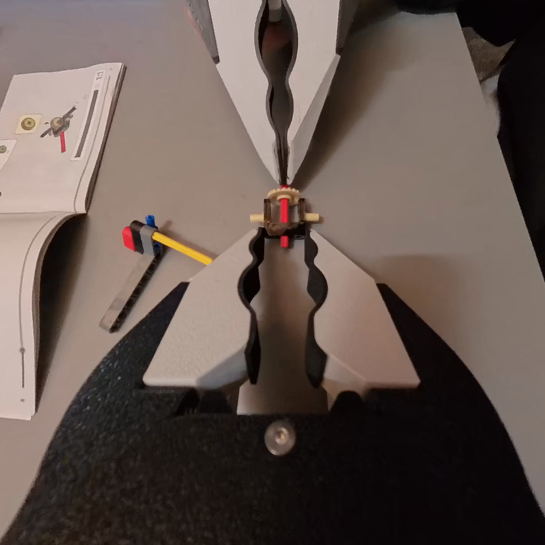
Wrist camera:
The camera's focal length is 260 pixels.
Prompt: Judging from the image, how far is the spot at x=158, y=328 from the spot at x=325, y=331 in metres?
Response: ~0.050 m.

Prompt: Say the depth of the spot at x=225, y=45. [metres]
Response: ~0.117 m.

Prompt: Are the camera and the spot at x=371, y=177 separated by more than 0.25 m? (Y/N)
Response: N.

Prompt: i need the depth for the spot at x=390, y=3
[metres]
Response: ~0.192 m.

